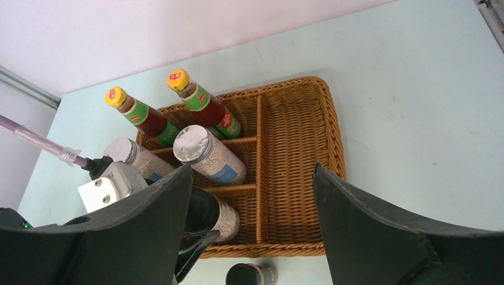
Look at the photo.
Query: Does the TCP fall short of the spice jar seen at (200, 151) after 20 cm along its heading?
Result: No.
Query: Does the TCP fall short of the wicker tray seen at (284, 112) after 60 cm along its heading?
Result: No.
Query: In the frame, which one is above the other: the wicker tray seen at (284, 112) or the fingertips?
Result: The wicker tray seen at (284, 112).
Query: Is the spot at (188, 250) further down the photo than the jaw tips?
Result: Yes.
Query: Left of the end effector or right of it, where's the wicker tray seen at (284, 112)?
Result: right
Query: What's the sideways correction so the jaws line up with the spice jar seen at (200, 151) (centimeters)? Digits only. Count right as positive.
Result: -7.1
